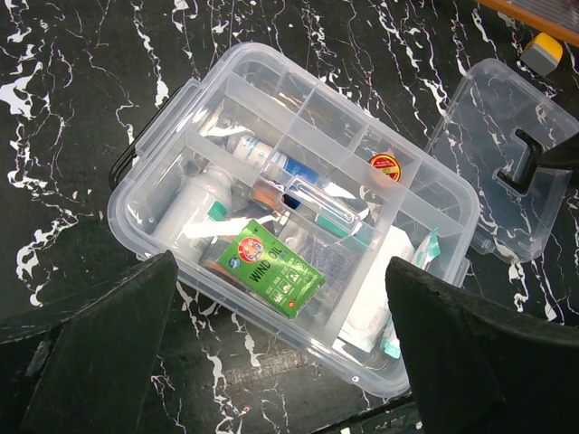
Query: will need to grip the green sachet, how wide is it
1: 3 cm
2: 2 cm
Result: 1
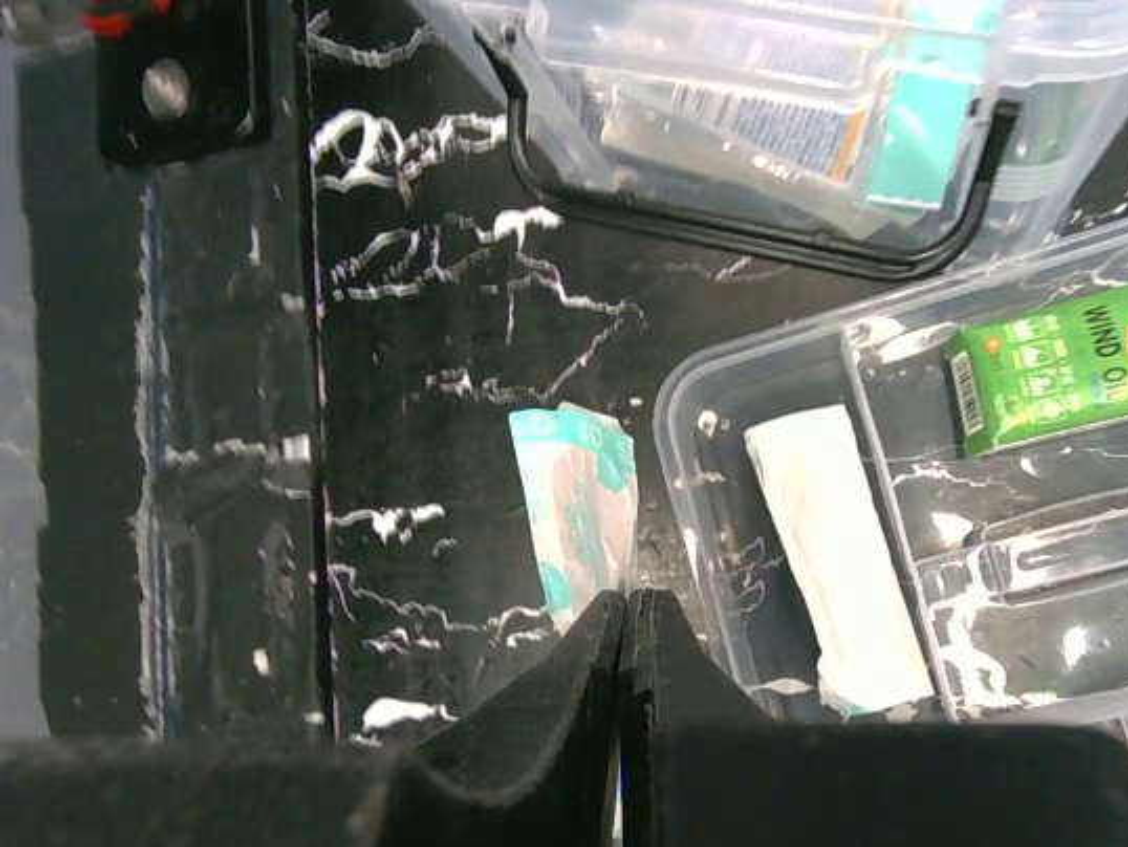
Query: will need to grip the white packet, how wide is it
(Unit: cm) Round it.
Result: 3 cm
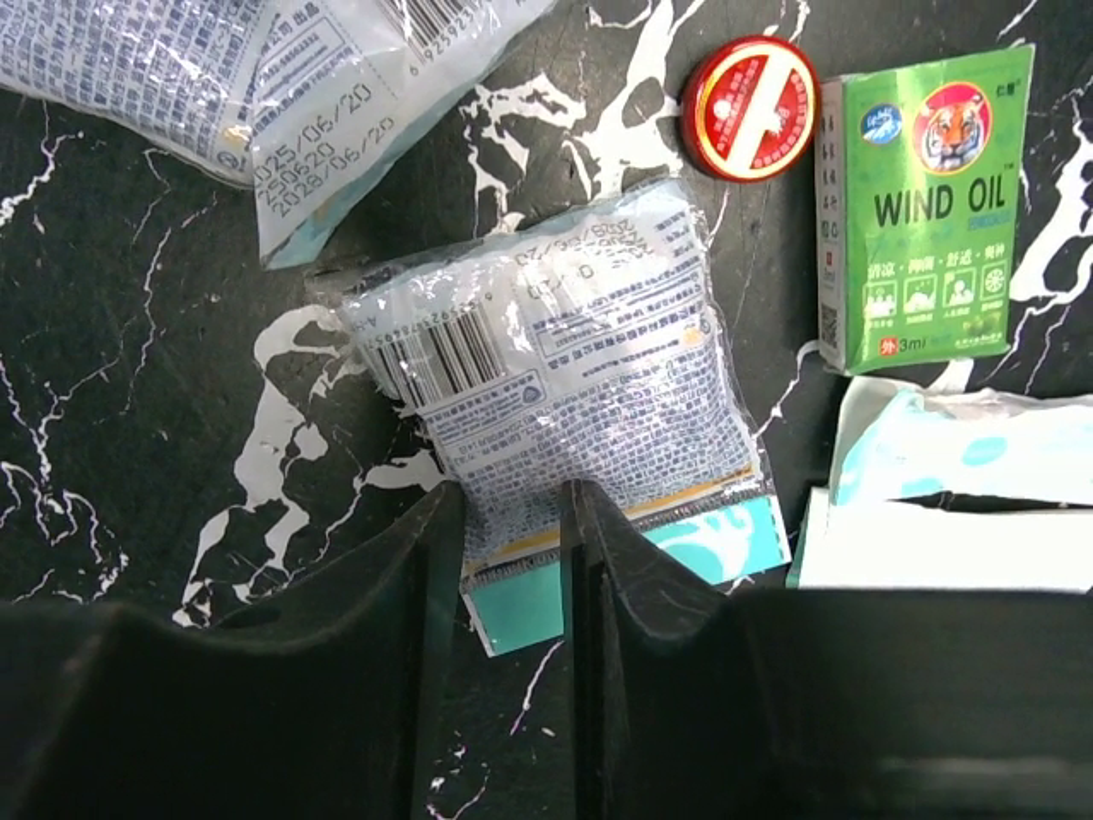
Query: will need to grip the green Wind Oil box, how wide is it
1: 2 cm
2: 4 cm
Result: 2
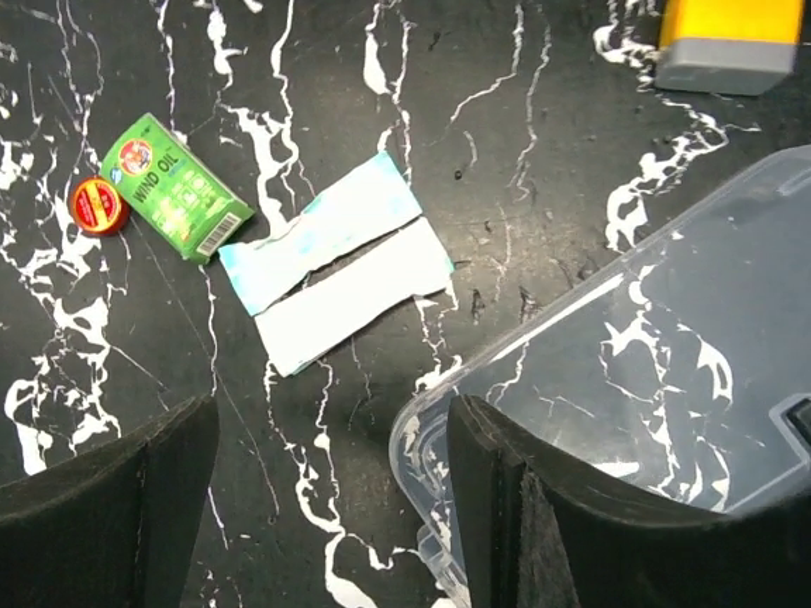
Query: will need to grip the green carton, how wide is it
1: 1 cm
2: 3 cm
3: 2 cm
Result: 2
